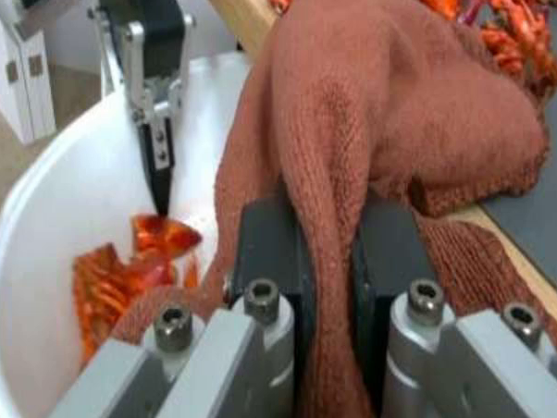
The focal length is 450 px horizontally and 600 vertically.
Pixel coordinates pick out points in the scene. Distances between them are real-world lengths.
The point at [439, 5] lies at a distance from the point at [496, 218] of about 111 mm.
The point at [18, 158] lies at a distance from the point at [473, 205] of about 1315 mm.
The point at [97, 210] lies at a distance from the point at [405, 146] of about 222 mm.
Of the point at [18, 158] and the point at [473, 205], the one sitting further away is the point at [18, 158].
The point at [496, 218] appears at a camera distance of 169 mm.
